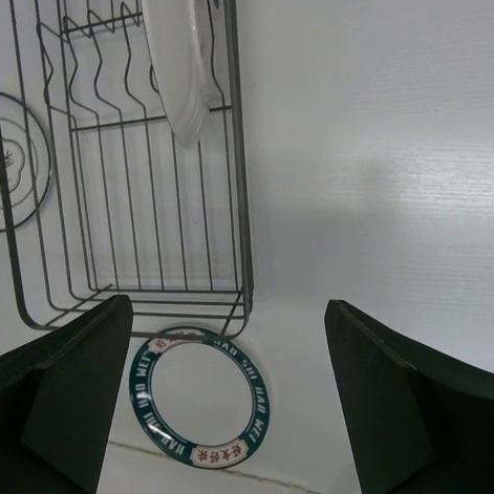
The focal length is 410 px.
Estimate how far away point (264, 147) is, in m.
0.431
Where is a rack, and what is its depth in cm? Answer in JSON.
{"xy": [143, 216], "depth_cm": 48.9}
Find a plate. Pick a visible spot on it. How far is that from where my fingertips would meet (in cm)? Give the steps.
Where the fingertips would meet: at (225, 307), depth ≈ 14.9 cm
Plate: at (208, 426), depth ≈ 50.1 cm
Ahead = object depth − fingertip depth = 50.1 − 14.9 = 35.2 cm
Right of the fingertips ≈ -2.8 cm
Down from the fingertips ≈ 19.7 cm
Total distance = √(ahead² + right² + down²) = √(35.2² + (-2.8)² + 19.7²) = 40.4 cm
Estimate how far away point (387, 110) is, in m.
0.389
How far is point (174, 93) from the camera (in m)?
0.292
